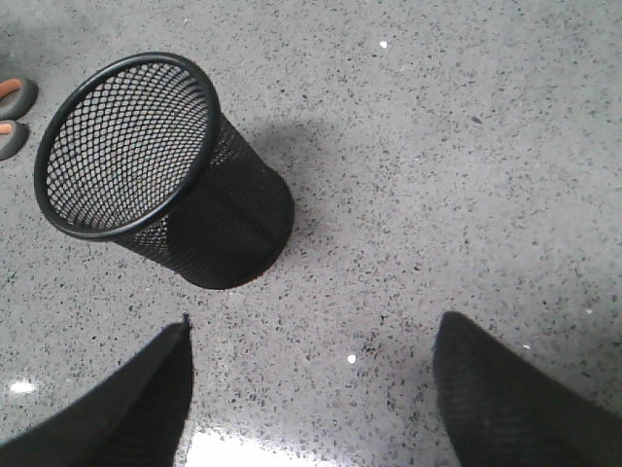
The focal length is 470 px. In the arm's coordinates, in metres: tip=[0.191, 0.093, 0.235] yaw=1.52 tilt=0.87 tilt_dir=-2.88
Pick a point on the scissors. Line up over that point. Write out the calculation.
Scissors: at (22, 89)
Going straight down, the gripper lands at: (408, 399)
Offset right in the image ≈ -0.277 m
Offset up in the image ≈ 0.249 m
Image right, in the arm's axes = (cos(yaw), sin(yaw)) = (cos(1.52), sin(1.52)) = (0.051, 0.999)
Image up, in the arm's axes = (-sin(yaw), cos(yaw)) = (-0.999, 0.051)
Move = offset right × image right + offset up × image up = -0.277 × (0.051, 0.999) + 0.249 × (-0.999, 0.051) = (-0.263, -0.264) m
New position = tip + move = (0.191, 0.093) + (-0.263, -0.264) = (-0.072, -0.171) m
Length of the move = √((-0.263)² + (-0.264)²) = 0.373 m
Lined up to begin with (within 0.02 m)? 0.373 ≥ 0.02, so no
